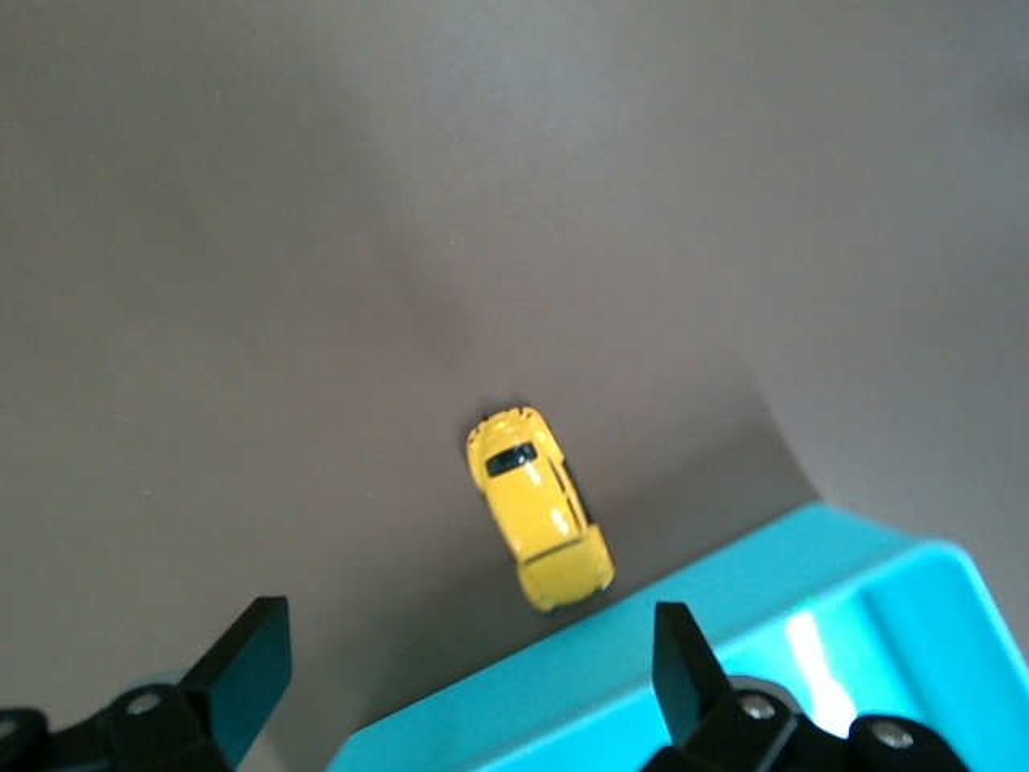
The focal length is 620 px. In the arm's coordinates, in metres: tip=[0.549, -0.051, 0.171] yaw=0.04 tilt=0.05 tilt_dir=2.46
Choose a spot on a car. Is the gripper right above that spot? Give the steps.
Car: at (537, 512)
Spot straight below the gripper: (505, 485)
Error right in the picture ≈ 0.016 m
Error up in the picture ≈ -0.014 m
Picture right, in the arm's axes = (cos(yaw), sin(yaw)) = (cos(0.04), sin(0.04)) = (0.999, 0.040)
Picture up, in the arm's axes = (-sin(yaw), cos(yaw)) = (-0.040, 0.999)
Move = error right × picture right + error up × picture up = 0.016 × (0.999, 0.040) + (-0.014) × (-0.040, 0.999) = (0.017, -0.013) m
Goal = tip + move = (0.549, -0.051) + (0.017, -0.013) = (0.566, -0.064) m
Length of the move = √(0.017² + (-0.013)²) = 0.021 m
Lined up (within 0.02 m)? 0.021 ≥ 0.02, so no
